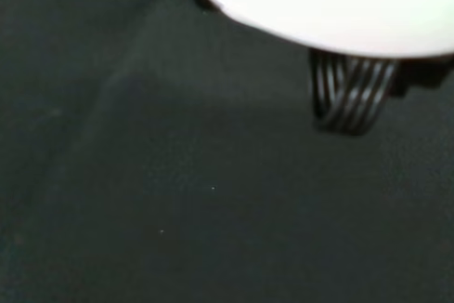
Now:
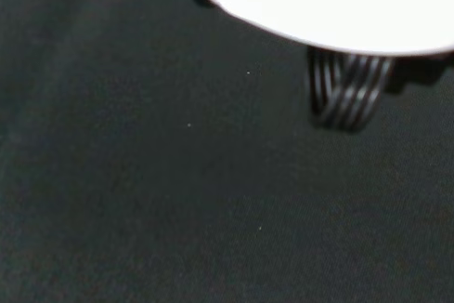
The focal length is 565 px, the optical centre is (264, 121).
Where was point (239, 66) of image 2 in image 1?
[207, 182]
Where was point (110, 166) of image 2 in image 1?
[95, 266]
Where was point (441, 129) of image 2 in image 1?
[368, 244]
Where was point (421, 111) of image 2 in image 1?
[353, 227]
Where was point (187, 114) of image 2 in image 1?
[161, 222]
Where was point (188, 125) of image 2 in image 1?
[162, 231]
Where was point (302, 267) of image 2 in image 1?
out of view
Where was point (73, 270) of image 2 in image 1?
out of view
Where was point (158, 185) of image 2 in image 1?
[133, 283]
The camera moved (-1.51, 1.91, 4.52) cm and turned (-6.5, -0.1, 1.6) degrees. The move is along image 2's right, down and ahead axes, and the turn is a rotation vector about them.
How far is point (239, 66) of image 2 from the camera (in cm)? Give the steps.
In image 1: (207, 182)
Lens distortion: small
Corrected for the turn = (207, 182) rotated by (6.5, 0.1, -1.6) degrees = (209, 119)
Disparity in y = 119 - 66 = 53 px
Pixels from centre = 119 - 121 = -2 px
Depth = (focal length · move down - pixels from centre · move ahead) / disparity = (565 · 1.91 - (-2) · 4.52) / 53 = (1079.15 - (-9.04)) / 53 = 1088.19 / 53 = 20.5 cm
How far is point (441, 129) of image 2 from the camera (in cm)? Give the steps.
In image 1: (368, 244)
Lens distortion: small
Corrected for the turn = (368, 244) rotated by (6.5, 0.1, -1.6) degrees = (370, 175)
Disparity in x = 370 - 441 = -71 px
Pixels from centre = 370 - 264 = 106 px
Depth = (focal length · move right - pixels from centre · move ahead) / disparity = (565 · (-1.51) - 106 · 4.52) / (-71) = (-853.15 - 479.12) / (-71) = -1332.27 / (-71) = 18.8 cm
